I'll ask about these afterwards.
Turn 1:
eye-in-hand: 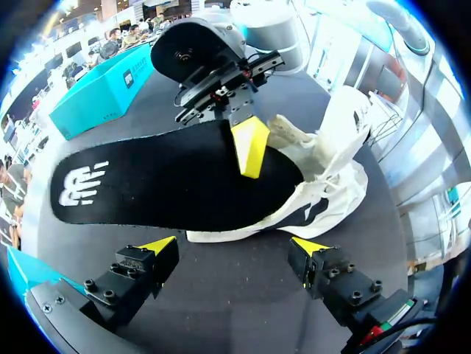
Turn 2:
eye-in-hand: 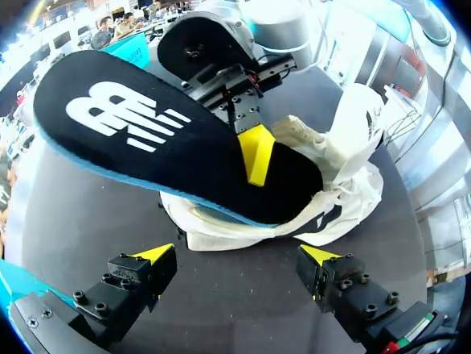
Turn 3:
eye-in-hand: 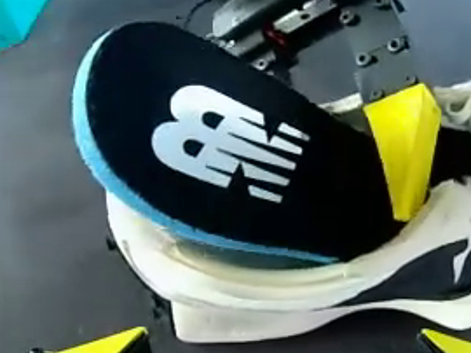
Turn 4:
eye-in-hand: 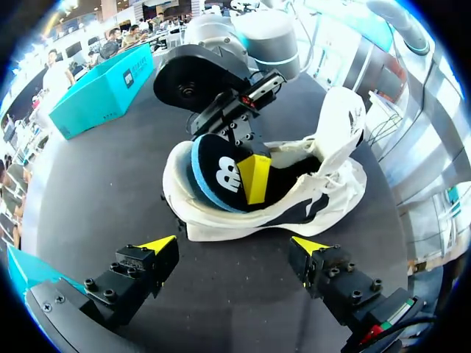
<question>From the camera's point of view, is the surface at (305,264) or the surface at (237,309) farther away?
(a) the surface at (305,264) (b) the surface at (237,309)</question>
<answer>(b)</answer>
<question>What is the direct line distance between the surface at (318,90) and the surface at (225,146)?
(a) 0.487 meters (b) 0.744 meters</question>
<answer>(a)</answer>
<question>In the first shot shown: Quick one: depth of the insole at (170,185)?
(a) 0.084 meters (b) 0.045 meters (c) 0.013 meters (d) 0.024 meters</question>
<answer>(a)</answer>
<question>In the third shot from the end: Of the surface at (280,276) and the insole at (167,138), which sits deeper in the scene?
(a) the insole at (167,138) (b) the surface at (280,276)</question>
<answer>(b)</answer>
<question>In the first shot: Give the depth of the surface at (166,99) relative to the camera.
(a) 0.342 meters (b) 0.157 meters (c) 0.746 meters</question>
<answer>(a)</answer>
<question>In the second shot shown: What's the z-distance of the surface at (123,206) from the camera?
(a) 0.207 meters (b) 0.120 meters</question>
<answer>(a)</answer>
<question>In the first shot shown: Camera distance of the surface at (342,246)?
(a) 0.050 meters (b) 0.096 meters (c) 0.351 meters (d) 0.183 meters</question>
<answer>(d)</answer>
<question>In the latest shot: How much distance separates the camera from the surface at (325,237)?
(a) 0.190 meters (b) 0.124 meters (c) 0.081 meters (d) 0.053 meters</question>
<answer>(a)</answer>
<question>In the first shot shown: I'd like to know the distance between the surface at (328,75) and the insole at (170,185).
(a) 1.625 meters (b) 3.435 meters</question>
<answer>(b)</answer>
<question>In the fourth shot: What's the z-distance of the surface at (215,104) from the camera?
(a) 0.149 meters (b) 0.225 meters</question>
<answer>(a)</answer>
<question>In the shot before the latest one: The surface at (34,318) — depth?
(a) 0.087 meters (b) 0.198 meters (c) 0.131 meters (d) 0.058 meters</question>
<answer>(b)</answer>
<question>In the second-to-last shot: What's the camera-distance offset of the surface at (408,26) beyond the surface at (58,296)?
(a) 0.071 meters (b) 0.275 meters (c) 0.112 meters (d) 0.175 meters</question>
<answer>(c)</answer>
